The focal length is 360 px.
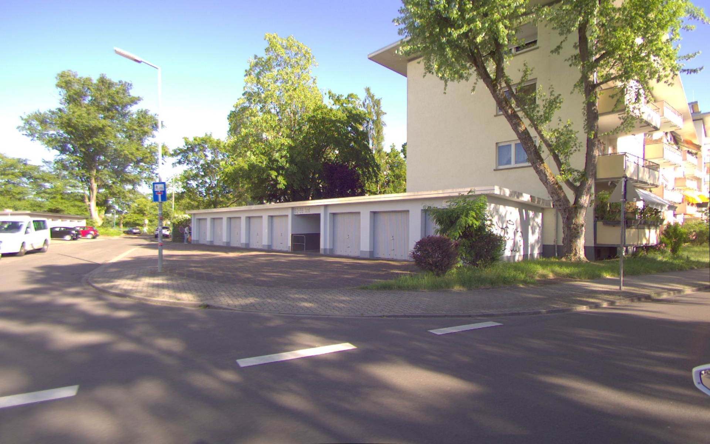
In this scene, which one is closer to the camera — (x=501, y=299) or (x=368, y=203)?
(x=501, y=299)

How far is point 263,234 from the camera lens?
23.8 meters

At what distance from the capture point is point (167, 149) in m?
59.2

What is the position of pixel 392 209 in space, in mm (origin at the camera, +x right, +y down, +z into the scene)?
(1609, -647, 16576)

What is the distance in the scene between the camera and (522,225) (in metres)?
15.9

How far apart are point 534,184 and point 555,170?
3.44ft

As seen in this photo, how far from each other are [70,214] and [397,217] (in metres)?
49.8

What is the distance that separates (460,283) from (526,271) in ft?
12.9

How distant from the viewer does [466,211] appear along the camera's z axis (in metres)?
10.6

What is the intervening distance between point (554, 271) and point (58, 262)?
17923 mm

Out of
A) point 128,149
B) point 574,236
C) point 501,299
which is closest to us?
point 501,299

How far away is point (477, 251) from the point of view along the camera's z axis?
11143mm

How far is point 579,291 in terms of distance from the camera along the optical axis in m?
9.34

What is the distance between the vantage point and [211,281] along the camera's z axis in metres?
9.28

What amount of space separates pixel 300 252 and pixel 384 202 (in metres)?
5.52

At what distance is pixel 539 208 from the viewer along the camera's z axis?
1748 cm

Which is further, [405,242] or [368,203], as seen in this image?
[368,203]

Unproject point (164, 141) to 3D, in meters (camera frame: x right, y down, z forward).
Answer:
(-33.39, -13.88, 63.01)

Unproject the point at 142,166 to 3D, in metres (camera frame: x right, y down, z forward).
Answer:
(-35.07, -9.11, 59.47)

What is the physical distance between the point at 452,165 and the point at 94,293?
17802 millimetres

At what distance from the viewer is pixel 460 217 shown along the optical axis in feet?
34.1

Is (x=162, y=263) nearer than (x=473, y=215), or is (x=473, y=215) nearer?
(x=473, y=215)

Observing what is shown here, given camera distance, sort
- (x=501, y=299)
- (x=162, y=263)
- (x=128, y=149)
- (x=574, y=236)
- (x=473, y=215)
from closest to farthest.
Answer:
(x=501, y=299), (x=473, y=215), (x=162, y=263), (x=574, y=236), (x=128, y=149)
